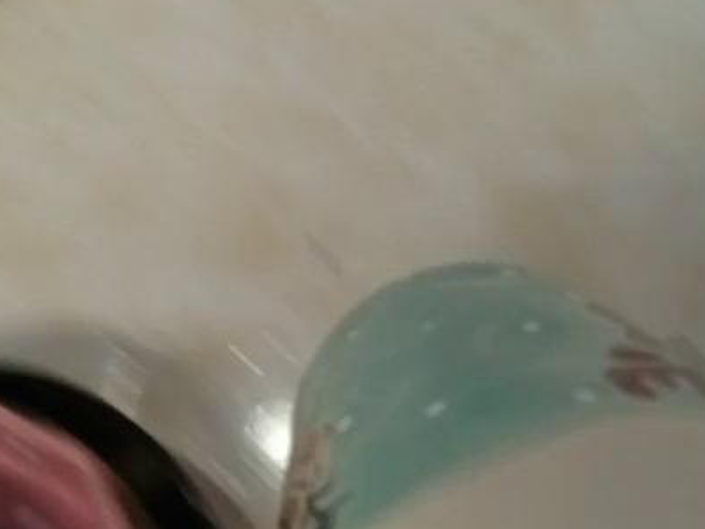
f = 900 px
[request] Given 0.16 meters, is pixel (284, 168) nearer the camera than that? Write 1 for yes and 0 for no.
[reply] 0
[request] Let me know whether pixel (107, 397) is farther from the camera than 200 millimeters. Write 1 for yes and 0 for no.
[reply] 1
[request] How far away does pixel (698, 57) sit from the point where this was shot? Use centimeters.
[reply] 33.5 centimeters from the camera.
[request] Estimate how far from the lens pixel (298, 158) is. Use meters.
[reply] About 0.342 meters.
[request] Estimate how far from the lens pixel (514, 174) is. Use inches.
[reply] 12.9 inches or so.
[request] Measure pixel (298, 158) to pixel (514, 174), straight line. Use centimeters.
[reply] Straight line: 8.1 centimeters.
